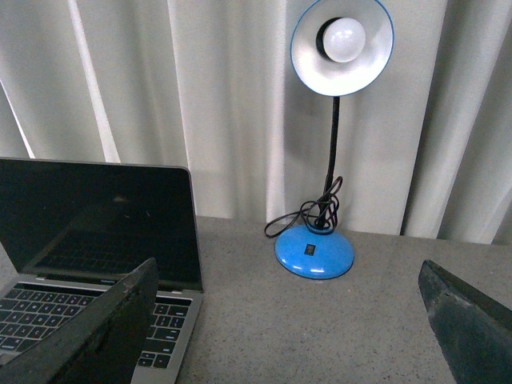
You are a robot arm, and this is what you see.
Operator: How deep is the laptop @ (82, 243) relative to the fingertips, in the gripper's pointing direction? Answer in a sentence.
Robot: Along where the gripper points, the separation between its tips and the laptop @ (82, 243) is 28.0 centimeters.
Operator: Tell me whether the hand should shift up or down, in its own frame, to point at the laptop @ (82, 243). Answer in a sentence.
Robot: In the gripper's own frame, the vertical direction toward the laptop @ (82, 243) is down.
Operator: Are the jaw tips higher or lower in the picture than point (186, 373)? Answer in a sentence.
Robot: In the picture, the jaw tips appear higher than point (186, 373).
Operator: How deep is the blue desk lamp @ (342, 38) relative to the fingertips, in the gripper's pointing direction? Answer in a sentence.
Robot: Along where the gripper points, the separation between its tips and the blue desk lamp @ (342, 38) is 33.0 centimeters.
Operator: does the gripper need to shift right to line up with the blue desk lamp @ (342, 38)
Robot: yes
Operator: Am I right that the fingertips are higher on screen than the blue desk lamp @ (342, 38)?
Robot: No.
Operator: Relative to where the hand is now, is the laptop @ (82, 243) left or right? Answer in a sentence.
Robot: Compared with the jaws, the laptop @ (82, 243) is off to the left.
